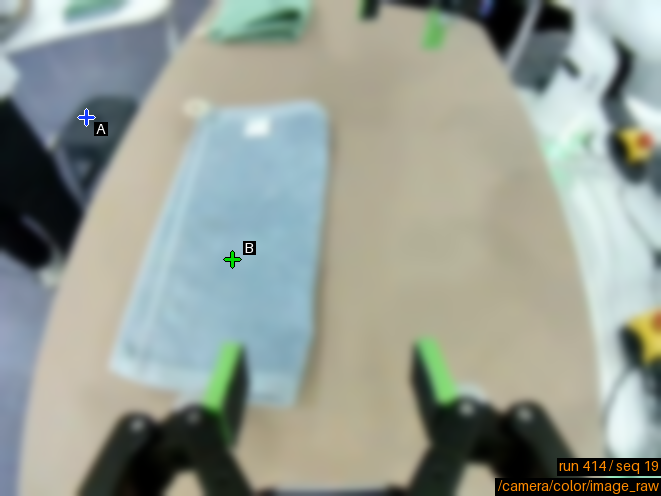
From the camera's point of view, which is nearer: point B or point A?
Point B
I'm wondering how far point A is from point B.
Approx. 1.210 m
